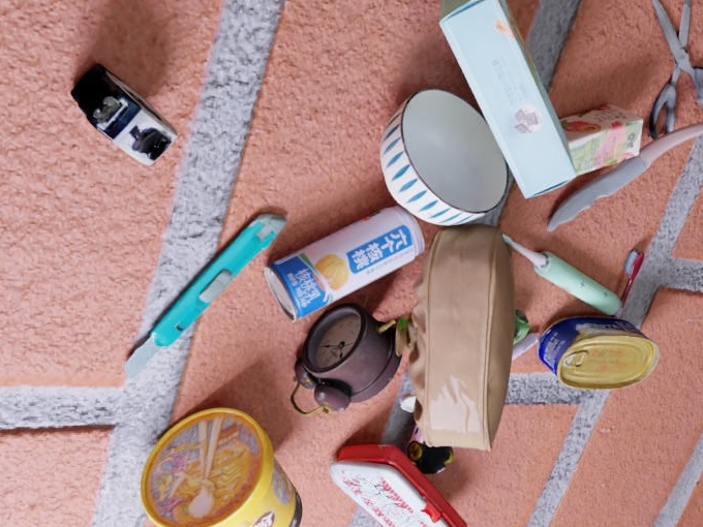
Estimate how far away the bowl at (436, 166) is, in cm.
81.2
